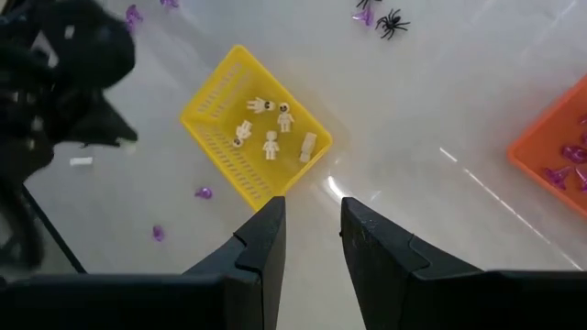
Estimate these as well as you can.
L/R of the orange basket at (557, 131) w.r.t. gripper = right
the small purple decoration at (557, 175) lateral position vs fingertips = right 235 mm
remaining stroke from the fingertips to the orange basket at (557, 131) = 171 mm
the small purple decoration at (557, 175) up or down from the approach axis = down
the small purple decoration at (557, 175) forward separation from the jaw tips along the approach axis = 156 mm
